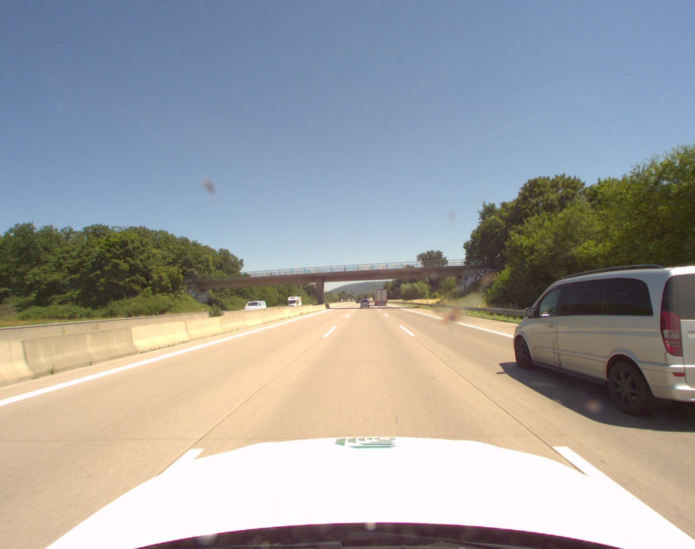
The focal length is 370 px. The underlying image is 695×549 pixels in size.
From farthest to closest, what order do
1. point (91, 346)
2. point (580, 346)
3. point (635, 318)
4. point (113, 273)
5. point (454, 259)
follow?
point (113, 273)
point (454, 259)
point (91, 346)
point (580, 346)
point (635, 318)

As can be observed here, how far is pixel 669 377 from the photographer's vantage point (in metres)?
3.94

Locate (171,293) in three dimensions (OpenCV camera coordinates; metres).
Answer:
(-31.52, 3.54, 68.08)

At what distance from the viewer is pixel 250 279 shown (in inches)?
2740

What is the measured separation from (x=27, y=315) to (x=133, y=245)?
67.5ft

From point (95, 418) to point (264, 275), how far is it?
6536cm

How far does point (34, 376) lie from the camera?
312 inches

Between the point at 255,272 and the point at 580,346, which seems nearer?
the point at 580,346

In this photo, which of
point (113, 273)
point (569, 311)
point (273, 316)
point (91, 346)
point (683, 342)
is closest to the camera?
point (683, 342)

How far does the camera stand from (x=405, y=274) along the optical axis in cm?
6395

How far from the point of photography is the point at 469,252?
71004mm

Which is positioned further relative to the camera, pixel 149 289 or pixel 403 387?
pixel 149 289

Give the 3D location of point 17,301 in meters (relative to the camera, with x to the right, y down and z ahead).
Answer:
(-60.83, 5.05, 71.21)

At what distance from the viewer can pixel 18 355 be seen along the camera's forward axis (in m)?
7.82

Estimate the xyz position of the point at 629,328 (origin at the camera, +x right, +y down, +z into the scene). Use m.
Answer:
(3.60, 0.68, 4.62)

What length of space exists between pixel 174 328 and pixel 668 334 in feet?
46.7

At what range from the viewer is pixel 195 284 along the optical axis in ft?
241

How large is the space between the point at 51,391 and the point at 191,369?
2487 millimetres

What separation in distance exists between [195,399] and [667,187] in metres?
20.4

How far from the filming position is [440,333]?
15803 mm

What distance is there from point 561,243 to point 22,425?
27612 millimetres

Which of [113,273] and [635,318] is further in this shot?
[113,273]

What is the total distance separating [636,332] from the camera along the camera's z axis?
4.50m
